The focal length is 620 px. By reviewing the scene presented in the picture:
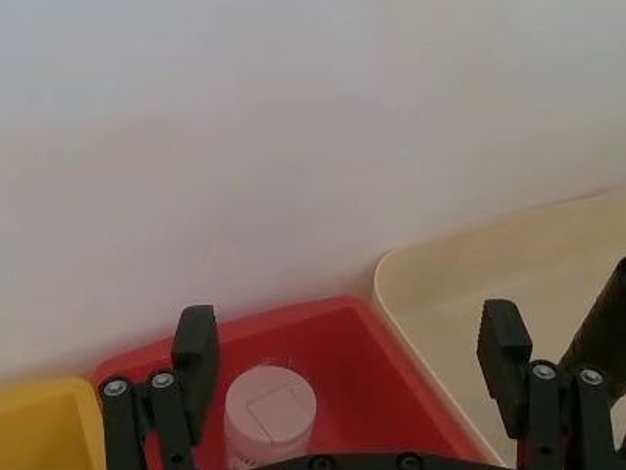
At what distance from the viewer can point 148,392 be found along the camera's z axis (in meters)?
0.148

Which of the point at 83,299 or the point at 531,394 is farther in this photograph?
the point at 83,299

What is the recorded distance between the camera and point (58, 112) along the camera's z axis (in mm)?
261

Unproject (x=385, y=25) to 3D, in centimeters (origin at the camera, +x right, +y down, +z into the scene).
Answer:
(3.9, -11.2, 33.4)

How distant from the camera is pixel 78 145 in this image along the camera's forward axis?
27.4 cm

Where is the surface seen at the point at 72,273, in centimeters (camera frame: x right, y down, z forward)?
(-12.0, 1.9, 30.9)

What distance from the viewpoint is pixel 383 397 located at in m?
0.416

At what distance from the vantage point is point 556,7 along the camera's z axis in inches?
15.71

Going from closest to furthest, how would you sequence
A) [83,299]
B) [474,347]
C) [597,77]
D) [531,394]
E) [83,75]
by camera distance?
[531,394] < [83,75] < [83,299] < [597,77] < [474,347]

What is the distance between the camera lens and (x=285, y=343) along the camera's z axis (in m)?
0.412

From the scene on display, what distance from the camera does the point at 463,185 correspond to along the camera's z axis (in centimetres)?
46.4

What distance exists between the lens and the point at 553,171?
526 mm

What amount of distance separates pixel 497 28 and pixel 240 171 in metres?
0.186

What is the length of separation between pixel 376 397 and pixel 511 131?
0.721 feet

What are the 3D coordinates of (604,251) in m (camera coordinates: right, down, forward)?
(0.300, 0.017, 0.619)

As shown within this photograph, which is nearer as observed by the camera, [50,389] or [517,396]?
[517,396]

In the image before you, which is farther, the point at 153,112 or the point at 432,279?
the point at 432,279

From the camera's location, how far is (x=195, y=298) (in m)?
0.369

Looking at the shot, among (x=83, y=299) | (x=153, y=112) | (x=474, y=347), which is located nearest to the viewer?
(x=153, y=112)

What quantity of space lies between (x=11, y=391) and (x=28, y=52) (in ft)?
0.606

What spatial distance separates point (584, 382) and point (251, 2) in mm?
218

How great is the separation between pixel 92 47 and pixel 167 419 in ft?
0.565

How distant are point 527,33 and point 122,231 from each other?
281 mm
